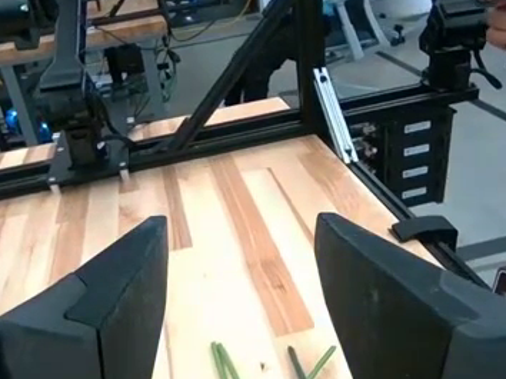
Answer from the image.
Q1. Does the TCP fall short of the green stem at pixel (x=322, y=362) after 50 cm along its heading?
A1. No.

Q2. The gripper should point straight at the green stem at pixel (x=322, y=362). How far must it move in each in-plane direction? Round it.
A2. The move is 8 cm to the right and 22 cm down.

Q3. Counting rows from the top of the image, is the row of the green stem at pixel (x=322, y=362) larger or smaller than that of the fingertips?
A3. The row number is larger for the green stem at pixel (x=322, y=362).

